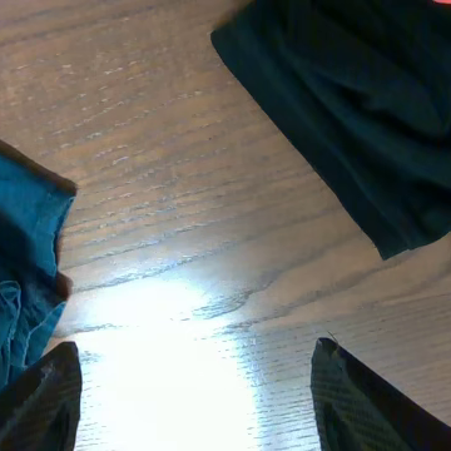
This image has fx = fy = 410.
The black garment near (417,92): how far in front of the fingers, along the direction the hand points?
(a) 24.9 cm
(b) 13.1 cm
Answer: b
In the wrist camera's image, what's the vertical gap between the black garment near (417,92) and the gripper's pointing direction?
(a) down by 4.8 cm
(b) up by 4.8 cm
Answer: b
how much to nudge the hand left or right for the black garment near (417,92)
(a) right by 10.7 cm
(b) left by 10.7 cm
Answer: a
